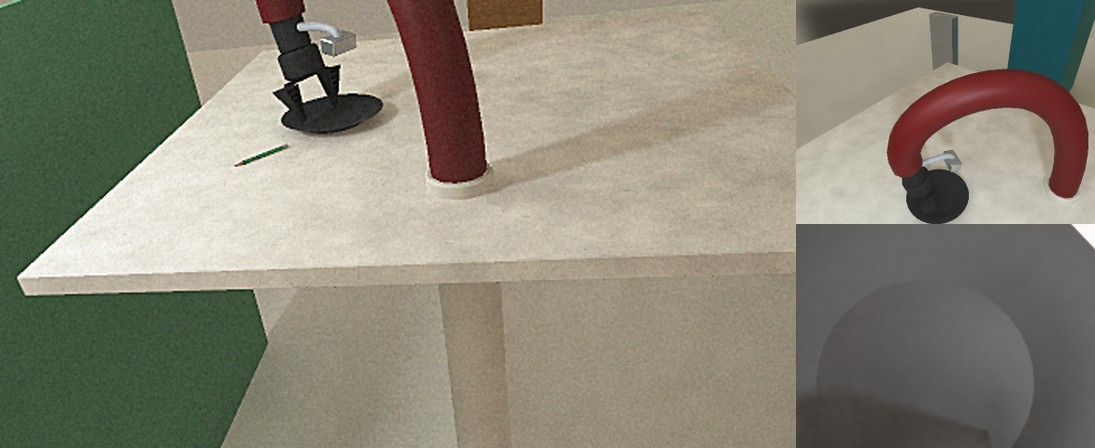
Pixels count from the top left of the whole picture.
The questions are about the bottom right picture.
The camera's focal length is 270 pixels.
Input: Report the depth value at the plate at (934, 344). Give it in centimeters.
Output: Roughly 12.3 cm
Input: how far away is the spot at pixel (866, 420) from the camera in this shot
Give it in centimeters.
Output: Roughly 12.7 cm
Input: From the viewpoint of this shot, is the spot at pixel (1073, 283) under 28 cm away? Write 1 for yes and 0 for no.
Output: 1
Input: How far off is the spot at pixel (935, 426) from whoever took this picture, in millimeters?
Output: Roughly 129 mm
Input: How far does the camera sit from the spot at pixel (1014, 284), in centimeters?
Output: Roughly 11.6 cm
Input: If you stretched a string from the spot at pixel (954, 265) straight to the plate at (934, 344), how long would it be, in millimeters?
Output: Roughly 35 mm
